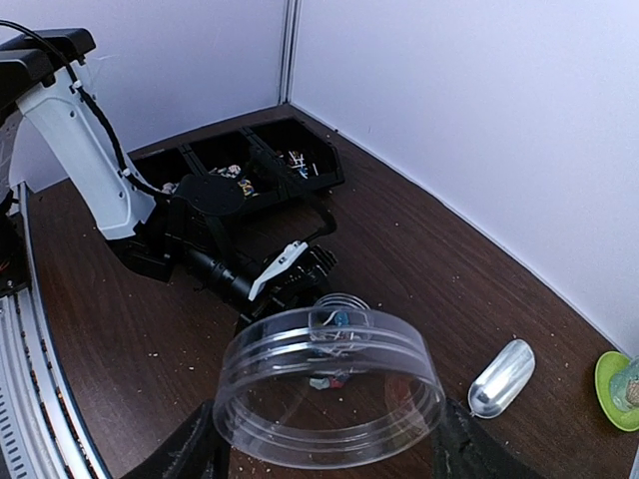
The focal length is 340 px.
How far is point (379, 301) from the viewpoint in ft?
1.56

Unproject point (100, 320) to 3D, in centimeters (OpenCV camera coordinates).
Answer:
(-30.4, 11.3, 38.1)

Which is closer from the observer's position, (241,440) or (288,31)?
(241,440)

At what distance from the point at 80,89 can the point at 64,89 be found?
0.02 metres

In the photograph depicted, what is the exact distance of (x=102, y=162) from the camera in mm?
265

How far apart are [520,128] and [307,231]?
0.41 metres

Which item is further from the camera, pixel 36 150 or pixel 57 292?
pixel 36 150

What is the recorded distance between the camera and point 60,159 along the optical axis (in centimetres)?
24.7

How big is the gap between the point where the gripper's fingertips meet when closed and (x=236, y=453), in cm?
29.3

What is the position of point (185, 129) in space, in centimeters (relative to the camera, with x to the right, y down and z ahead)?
(-35.3, -27.4, 78.1)

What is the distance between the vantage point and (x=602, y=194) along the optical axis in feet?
1.38

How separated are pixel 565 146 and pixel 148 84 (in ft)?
2.73

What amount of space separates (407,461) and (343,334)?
348 millimetres

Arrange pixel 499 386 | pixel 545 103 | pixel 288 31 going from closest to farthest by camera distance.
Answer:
1. pixel 499 386
2. pixel 545 103
3. pixel 288 31

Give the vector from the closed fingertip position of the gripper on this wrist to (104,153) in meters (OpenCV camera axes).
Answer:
(-0.208, -0.133, 0.172)

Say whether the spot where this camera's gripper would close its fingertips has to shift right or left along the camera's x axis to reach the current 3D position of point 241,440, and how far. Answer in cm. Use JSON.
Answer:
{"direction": "left", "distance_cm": 2.5}

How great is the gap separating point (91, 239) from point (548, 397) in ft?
2.48

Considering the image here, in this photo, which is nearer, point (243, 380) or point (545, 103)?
point (243, 380)

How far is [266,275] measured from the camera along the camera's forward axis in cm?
30.9

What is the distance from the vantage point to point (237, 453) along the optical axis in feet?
1.00

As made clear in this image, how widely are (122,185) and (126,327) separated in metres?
0.20

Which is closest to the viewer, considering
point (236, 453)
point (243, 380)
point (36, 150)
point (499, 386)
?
point (243, 380)

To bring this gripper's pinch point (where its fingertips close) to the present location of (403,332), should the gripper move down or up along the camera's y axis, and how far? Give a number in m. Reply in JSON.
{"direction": "up", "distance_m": 0.030}

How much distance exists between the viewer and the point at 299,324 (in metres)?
0.08

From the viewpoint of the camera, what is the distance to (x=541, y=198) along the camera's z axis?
0.51m

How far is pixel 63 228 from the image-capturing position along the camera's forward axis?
0.48m

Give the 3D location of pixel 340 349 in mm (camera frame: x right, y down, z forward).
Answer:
(4, 25, 73)
